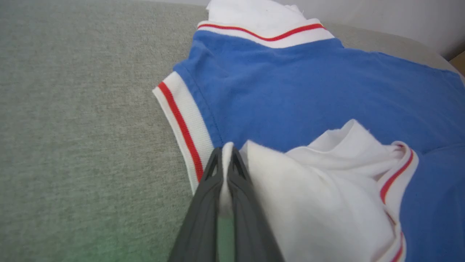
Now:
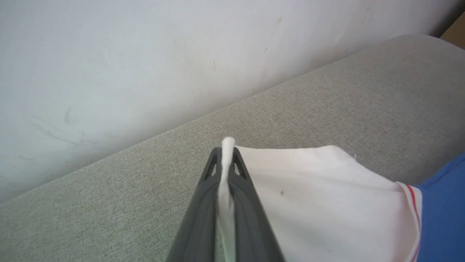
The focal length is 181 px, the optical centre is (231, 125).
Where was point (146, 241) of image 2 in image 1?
[124, 31]
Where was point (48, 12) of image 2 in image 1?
out of view
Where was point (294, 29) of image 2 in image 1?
out of view
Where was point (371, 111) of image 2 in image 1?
[352, 31]
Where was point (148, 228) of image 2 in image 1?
[128, 26]
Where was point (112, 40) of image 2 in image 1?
out of view
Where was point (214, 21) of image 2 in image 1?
out of view
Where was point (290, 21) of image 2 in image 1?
out of view
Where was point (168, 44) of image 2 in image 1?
out of view
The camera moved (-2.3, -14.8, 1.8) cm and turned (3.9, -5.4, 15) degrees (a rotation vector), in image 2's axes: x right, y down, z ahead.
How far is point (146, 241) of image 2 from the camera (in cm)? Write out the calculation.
Match in image 1: (124, 31)
Lens distortion: small
With the camera's turn undone = (124, 31) rotated by (-3.9, 5.4, -15) degrees = (131, 76)
Shift in y = 76 - 241 = -165 px
Pixels from centre = 76 - 125 = -49 px
Depth = (focal length × move down - pixels from centre × move ahead) / shift = (181 × (-14.8) - (-49) × 1.8) / (-165) = (-2678.8 - (-88.2)) / (-165) = -2590.6 / (-165) = 15.7 cm
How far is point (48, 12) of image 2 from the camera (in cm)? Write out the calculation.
Match in image 1: out of view, so can't triangulate
Estimated depth ≈ 16.9 cm
